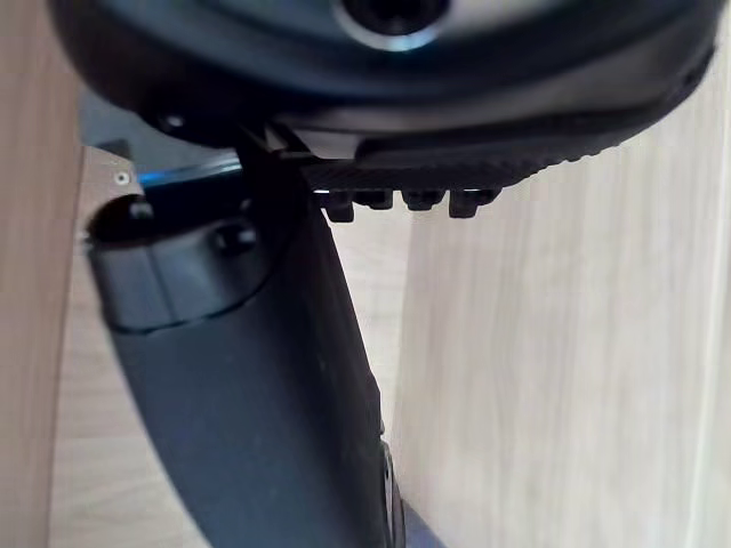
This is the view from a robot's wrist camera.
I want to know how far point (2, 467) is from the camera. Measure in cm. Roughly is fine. Approximately 27 centimetres.
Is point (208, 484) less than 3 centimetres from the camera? No.
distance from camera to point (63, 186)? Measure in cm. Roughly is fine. Approximately 30 centimetres.
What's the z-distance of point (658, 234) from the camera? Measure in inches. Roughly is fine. Approximately 9 inches.
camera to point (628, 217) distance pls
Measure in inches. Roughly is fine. Approximately 10 inches.
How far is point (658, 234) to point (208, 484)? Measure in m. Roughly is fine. Approximately 0.28 metres.
